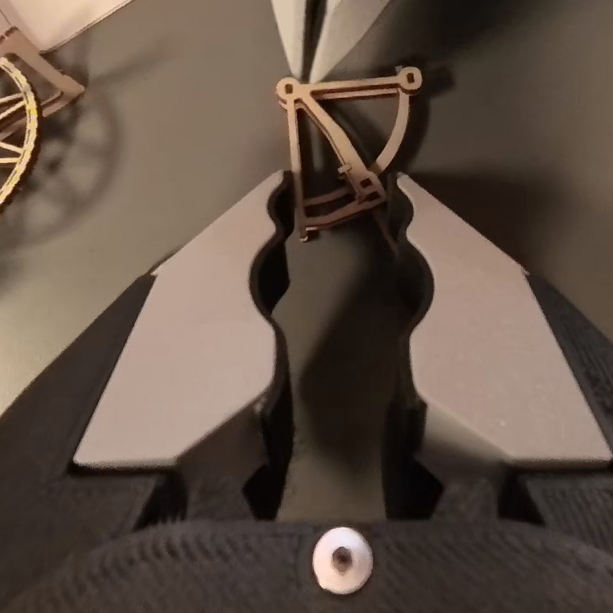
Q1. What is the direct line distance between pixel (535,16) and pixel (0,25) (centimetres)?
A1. around 17.6 centimetres

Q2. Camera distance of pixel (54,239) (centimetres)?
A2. around 15.6 centimetres

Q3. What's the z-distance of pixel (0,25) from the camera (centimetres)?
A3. around 15.2 centimetres

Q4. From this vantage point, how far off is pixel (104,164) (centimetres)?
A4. around 15.6 centimetres

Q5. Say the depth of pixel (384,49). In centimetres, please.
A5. around 14.9 centimetres

